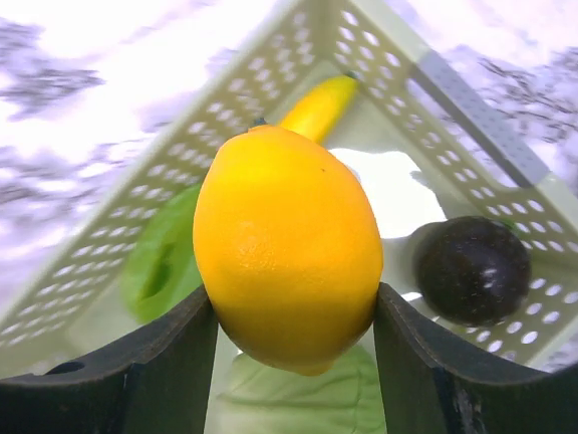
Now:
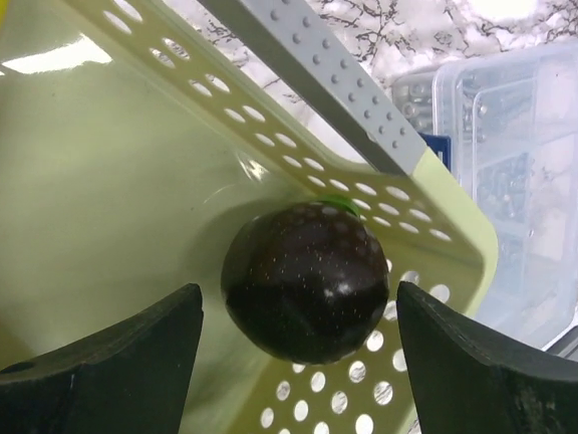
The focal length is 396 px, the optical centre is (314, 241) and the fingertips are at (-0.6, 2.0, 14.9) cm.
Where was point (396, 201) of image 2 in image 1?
[538, 215]
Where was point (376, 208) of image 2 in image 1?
[531, 229]
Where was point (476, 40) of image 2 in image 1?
out of view
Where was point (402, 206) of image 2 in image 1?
[543, 220]
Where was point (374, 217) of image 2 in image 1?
[534, 241]
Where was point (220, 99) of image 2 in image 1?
[435, 149]
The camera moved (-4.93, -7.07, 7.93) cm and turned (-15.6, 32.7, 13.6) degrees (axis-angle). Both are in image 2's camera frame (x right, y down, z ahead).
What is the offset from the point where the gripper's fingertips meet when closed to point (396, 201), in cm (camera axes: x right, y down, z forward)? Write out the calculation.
Same point in image 1: (538, 215)
Lens distortion: small
Without the rotation = (538, 215) rotated by (15.6, -32.7, -13.6) degrees = (274, 87)
Disparity in x = 274 - 396 = -122 px
Pixels from centre = 274 - 314 = -40 px
Depth = (focal length * move right - pixels from centre * move ahead) / disparity = (396 * (-4.93) - (-40) * 7.93) / (-122) = (-1952.28 - (-317.2)) / (-122) = -1635.08 / (-122) = 13.4 cm
Right of the camera = (x - centre x) * depth / focal length = (396 - 314) * 13.4 / 396 = 2.8 cm
Down from the camera = (y - centre y) * depth / focal length = (201 - 241) * 13.4 / 396 = -1.4 cm
Offset = (right, down, depth) - fingertips = (2.8, -1.4, 13.4) - (-0.6, 2.0, 14.9) = (3.4, -3.4, -1.5) cm
Would the fingertips close on that exact spot? no
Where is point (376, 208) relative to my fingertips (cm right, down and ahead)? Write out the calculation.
Same point in image 1: (531, 229)
Lens distortion: small
Without the rotation = (531, 229) rotated by (15.6, -32.7, -13.6) degrees = (271, 102)
Disparity in y = 102 - 208 = -106 px
Pixels from centre = 102 - 241 = -139 px
Depth = (focal length * move down - pixels from centre * move ahead) / disparity = (396 * (-7.07) - (-139) * 7.93) / (-106) = (-2799.72 - (-1102.27)) / (-106) = -1697.45 / (-106) = 16.0 cm
Right of the camera = (x - centre x) * depth / focal length = (376 - 314) * 16.0 / 396 = 2.5 cm
Down from the camera = (y - centre y) * depth / focal length = (208 - 241) * 16.0 / 396 = -1.3 cm
Offset = (right, down, depth) - fingertips = (2.5, -1.3, 16.0) - (-0.6, 2.0, 14.9) = (3.1, -3.3, 1.1) cm
Would the fingertips close on that exact spot? no
